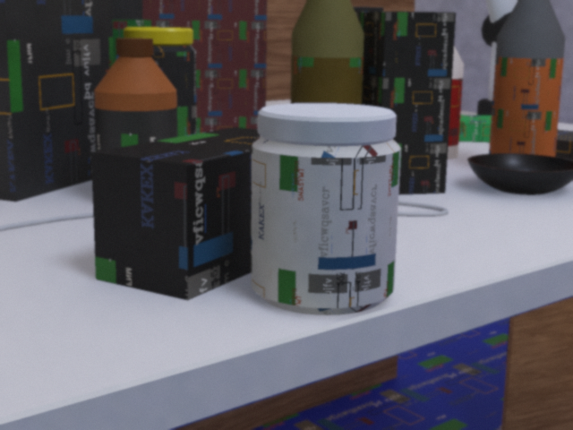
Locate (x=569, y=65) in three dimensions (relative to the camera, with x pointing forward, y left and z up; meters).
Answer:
(3.731, -1.229, 0.647)

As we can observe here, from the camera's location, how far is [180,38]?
77.0cm

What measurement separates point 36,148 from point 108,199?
27.1 cm

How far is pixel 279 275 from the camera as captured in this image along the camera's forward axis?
18.21 inches

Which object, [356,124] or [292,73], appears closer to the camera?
[356,124]

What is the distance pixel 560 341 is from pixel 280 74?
92.1cm

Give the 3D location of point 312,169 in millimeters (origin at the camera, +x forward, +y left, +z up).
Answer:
(442, -13, 23)

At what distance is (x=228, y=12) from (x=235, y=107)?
0.359ft

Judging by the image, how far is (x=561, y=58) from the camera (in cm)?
85.2

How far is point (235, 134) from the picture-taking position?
583 millimetres

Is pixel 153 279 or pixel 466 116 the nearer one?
pixel 153 279

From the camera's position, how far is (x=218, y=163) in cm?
49.2

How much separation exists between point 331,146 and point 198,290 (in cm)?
11.8

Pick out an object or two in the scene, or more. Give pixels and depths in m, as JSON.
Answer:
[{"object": "box", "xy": [175, 212], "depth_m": 0.477}, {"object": "jar", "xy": [324, 207], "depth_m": 0.446}]

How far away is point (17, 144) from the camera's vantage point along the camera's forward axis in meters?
0.720

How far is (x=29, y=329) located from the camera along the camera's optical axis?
0.438 m

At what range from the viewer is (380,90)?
75.8 centimetres

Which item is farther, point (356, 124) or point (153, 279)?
point (153, 279)
